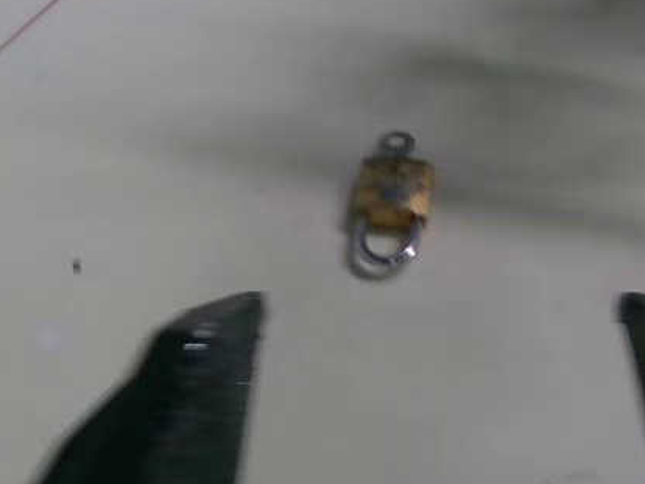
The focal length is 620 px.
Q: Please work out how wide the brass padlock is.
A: about 0.9 inches
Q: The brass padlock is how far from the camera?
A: about 7.4 inches
